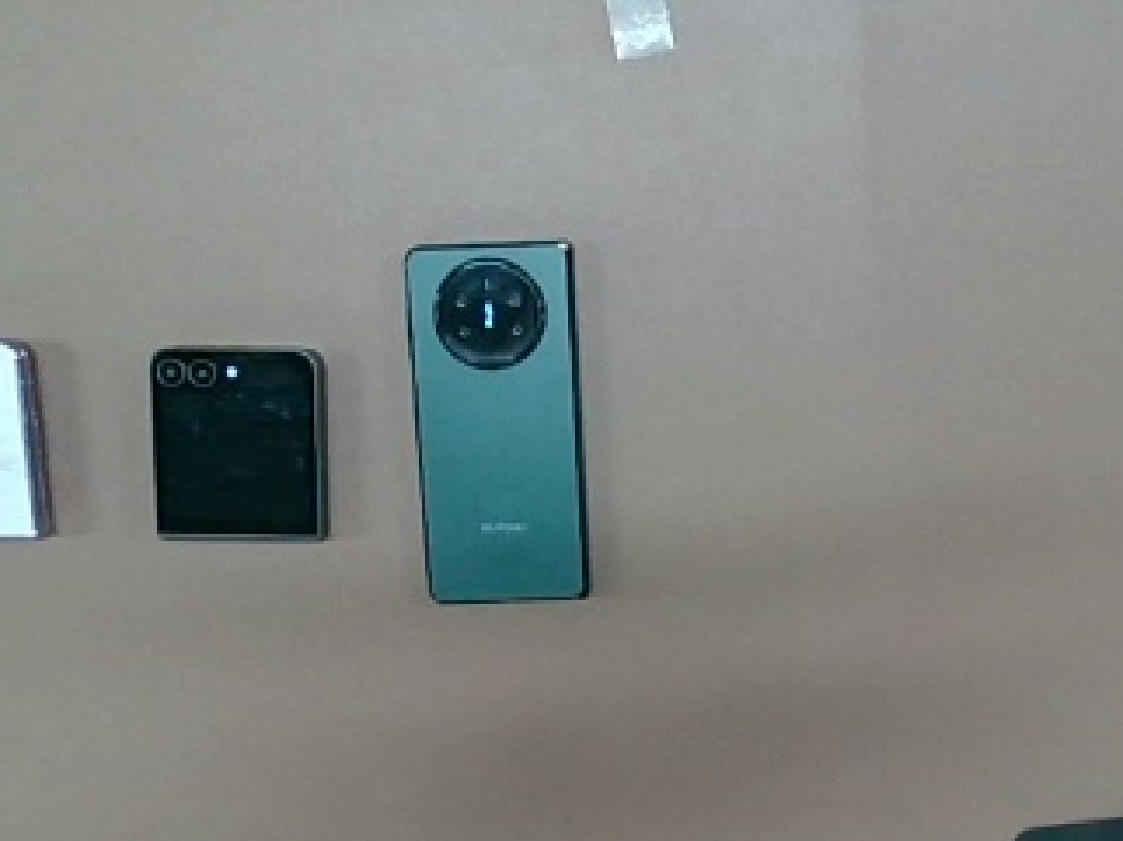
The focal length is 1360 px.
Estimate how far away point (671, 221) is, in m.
0.580
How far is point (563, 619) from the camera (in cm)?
61.4
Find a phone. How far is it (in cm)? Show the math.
Pixel: (486, 308)
Edges: (488, 246), (505, 598)
Size in the image = sqrt((505 - 488)^2 + (598 - 246)^2) = 352 px
Real size: about 15.3 cm
Depth = focal length * real size / size in the image = 1360 * 15.3 / 352 = 59.1 cm
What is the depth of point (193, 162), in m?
0.572
